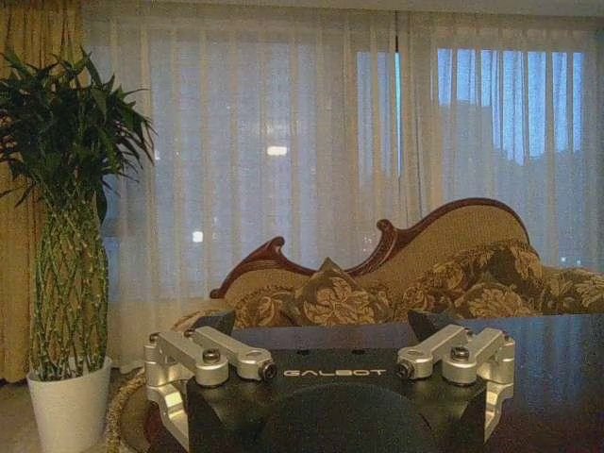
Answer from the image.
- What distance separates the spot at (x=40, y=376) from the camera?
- ~5.3 feet
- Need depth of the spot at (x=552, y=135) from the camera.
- ~8.8 feet
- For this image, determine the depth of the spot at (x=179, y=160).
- ~8.0 feet
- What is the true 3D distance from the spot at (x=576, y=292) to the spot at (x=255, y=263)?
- ~4.7 feet
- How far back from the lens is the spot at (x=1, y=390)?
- ~7.3 feet
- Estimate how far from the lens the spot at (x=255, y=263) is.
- ~6.2 feet
